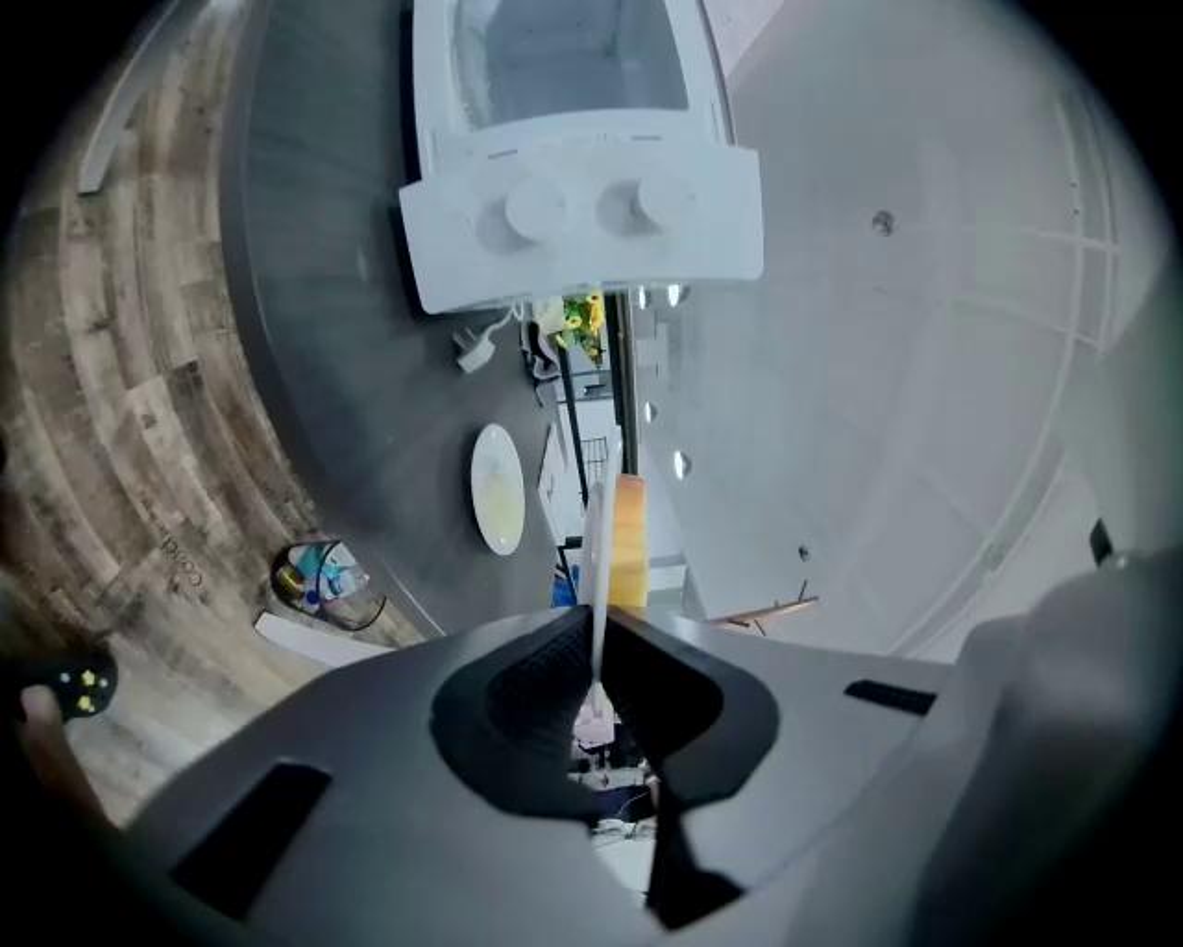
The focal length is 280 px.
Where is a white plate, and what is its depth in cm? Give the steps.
Position in the image: (500, 489)
Edges: (498, 426), (498, 553)
Span in pixels = 553 - 426 = 127 px
Real span ≈ 15.1 cm
Depth = focal length · real span / span in pixels = 280 · 15.1 / 127 = 33.3 cm
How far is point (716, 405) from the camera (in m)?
4.961
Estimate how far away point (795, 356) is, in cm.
290.2
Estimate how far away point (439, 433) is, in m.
0.215
